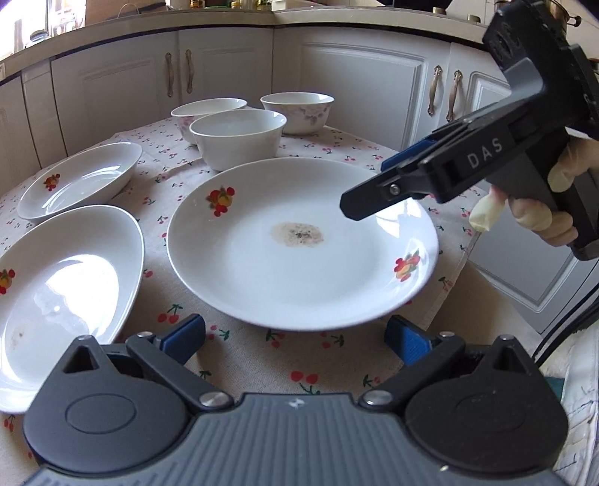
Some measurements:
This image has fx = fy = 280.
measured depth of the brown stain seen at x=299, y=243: 200 mm.
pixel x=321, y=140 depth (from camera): 377 mm.
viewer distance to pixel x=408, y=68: 581 mm.
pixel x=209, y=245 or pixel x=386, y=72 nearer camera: Pixel x=209, y=245.
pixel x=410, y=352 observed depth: 106 mm.
